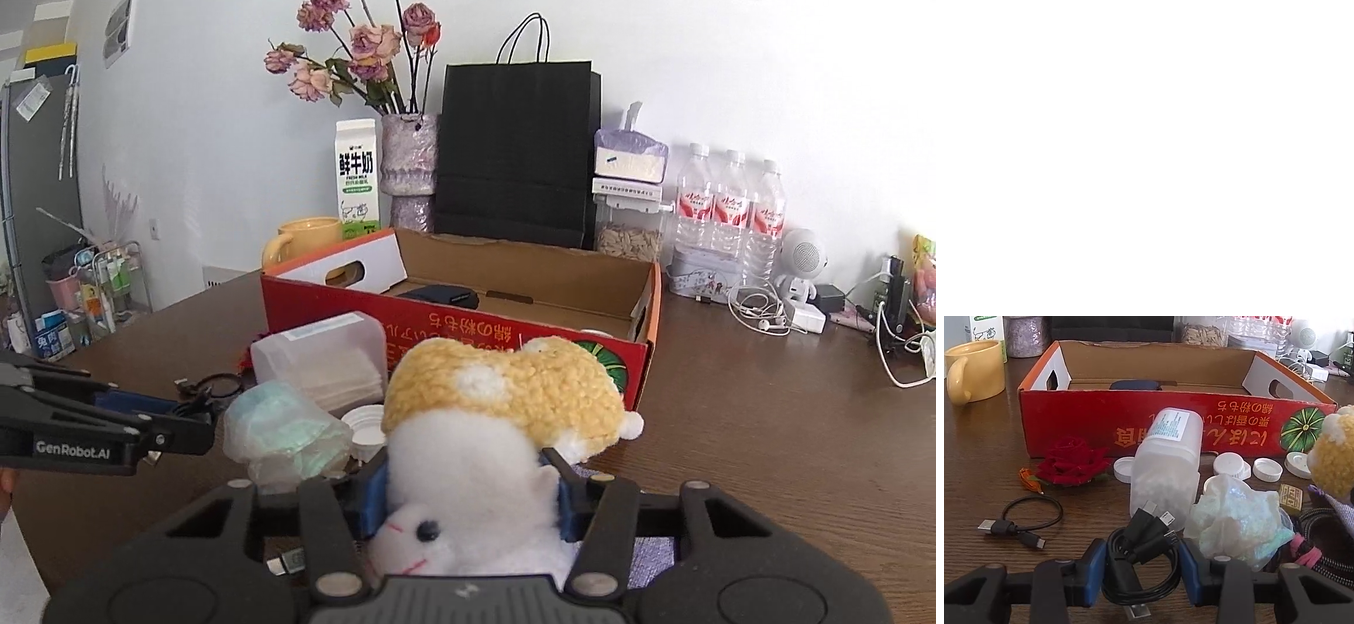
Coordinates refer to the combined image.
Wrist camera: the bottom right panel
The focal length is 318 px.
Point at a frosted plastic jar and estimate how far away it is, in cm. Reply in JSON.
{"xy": [1166, 460], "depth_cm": 19.7}
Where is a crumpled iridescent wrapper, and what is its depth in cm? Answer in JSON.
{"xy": [1238, 523], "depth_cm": 16.1}
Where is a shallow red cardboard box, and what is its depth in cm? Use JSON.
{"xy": [1089, 417], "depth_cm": 27.4}
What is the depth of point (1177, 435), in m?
0.214
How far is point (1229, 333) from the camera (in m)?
0.658
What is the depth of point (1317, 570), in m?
0.182
